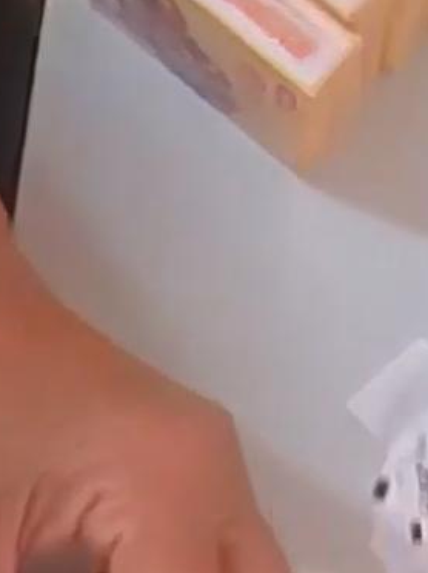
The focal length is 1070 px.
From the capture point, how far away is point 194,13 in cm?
27.8

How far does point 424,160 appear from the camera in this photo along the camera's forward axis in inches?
12.78

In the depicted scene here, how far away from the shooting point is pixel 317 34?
0.883 feet

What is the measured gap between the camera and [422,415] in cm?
30.9

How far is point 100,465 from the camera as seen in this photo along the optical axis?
0.215 metres

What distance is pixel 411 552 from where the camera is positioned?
0.300 metres

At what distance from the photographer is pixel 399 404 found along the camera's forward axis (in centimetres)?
30.9
